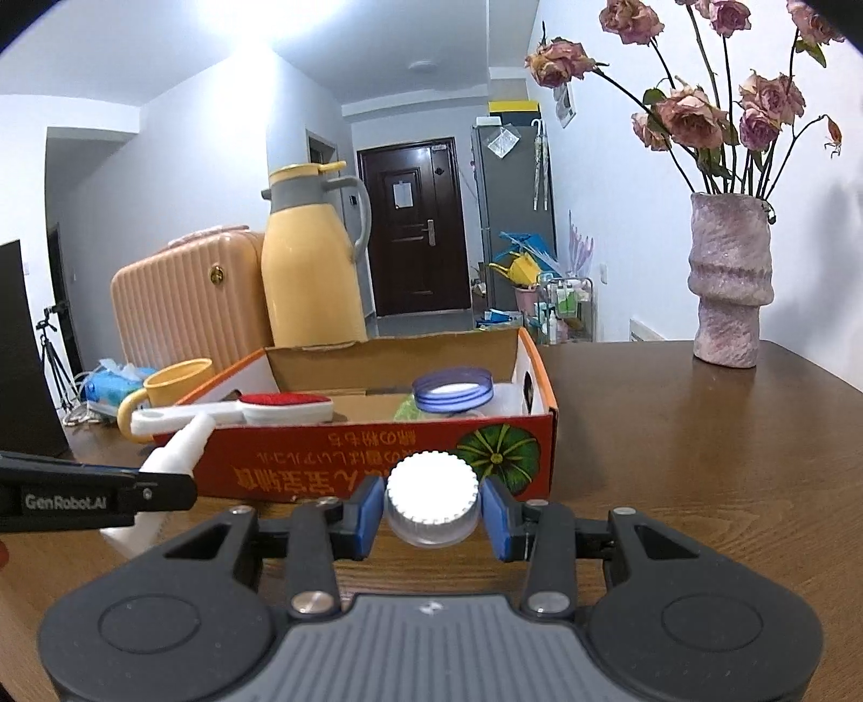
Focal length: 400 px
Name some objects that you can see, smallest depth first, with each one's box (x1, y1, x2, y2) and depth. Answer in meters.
pink dried rose: [655, 84, 728, 149]; 0.262 m
pink dried rose: [525, 38, 597, 88]; 0.302 m
blue plastic lid: [413, 367, 494, 414]; 0.319 m
yellow mug: [117, 359, 215, 443]; 0.385 m
pink stone vase: [688, 193, 774, 368]; 0.394 m
pink dried rose: [632, 112, 670, 151]; 0.441 m
red cardboard box: [181, 329, 557, 502]; 0.492 m
yellow thermos jug: [262, 161, 371, 347]; 0.499 m
orange suitcase: [111, 226, 272, 372]; 0.514 m

